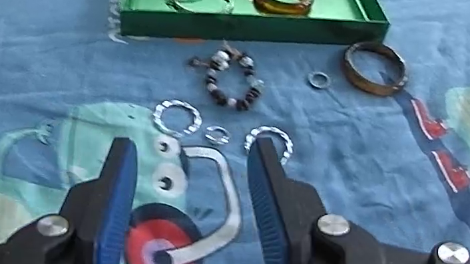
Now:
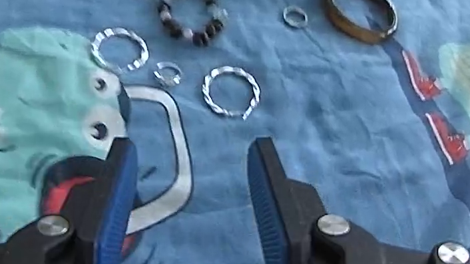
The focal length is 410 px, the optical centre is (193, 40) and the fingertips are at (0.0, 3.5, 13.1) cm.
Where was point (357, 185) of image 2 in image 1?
[373, 214]
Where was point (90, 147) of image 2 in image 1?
[160, 196]
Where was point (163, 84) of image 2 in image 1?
[214, 144]
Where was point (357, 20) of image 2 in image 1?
[372, 78]
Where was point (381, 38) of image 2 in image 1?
[394, 91]
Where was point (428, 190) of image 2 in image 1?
[434, 215]
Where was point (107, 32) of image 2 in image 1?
[165, 103]
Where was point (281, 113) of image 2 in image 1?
[310, 161]
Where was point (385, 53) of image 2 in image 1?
[396, 103]
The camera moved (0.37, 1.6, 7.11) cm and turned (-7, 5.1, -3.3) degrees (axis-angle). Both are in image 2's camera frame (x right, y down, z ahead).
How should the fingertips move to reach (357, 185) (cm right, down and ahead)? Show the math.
In image 1: (373, 214)
Lens distortion: too large to triangulate
Depth: about 24.1 cm
Right of the camera: about 10.8 cm
Down from the camera: about 9.5 cm
From the fingertips = (right, down, depth) - fingertips = (10.8, 9.5, 24.1) - (0.0, 3.5, 13.1) = (10.8, 6.0, 11.0) cm
If I closed now, would that point be between the fingertips? no
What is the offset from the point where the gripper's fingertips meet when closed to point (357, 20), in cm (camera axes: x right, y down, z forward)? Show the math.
In image 1: (372, 78)
Lens distortion: too large to triangulate
Depth: about 34.3 cm
Right of the camera: about 14.6 cm
Down from the camera: about -1.8 cm
From the fingertips = (right, down, depth) - fingertips = (14.6, -1.8, 34.3) - (0.0, 3.5, 13.1) = (14.6, -5.3, 21.2) cm
If I closed now, would that point be between the fingertips? no
